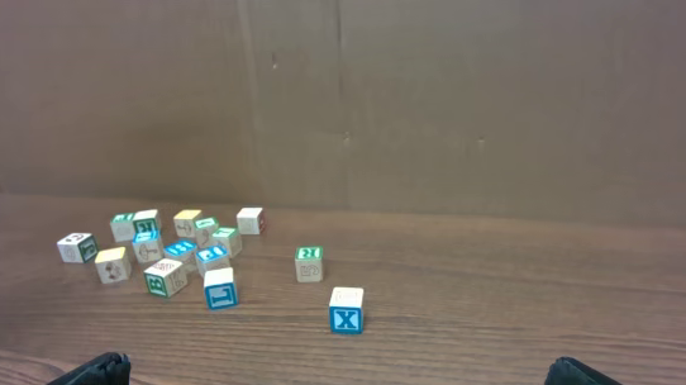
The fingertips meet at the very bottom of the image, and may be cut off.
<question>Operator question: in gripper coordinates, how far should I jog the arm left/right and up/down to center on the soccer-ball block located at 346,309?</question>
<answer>Move 0.004 m left and 0.154 m down.</answer>
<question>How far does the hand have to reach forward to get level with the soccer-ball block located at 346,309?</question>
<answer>About 0.239 m, forward only.</answer>
